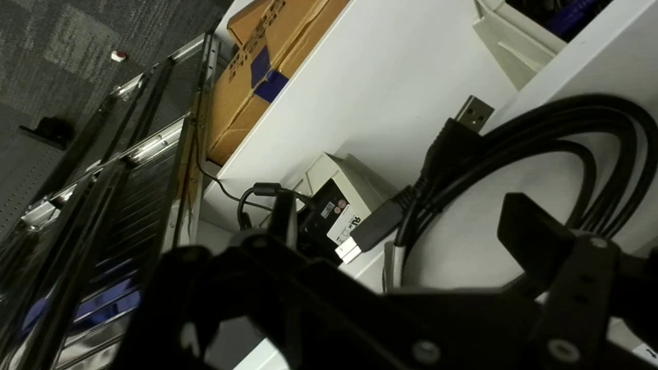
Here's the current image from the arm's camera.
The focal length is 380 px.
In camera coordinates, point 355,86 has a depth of 0.479 m.
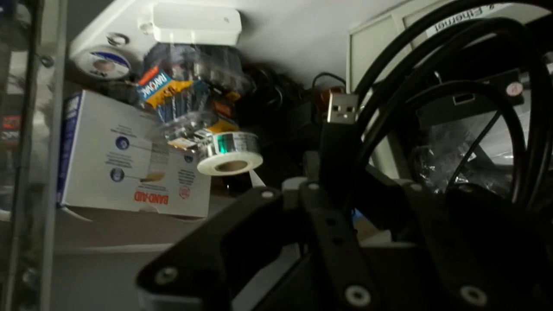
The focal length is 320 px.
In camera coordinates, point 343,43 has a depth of 0.314 m.
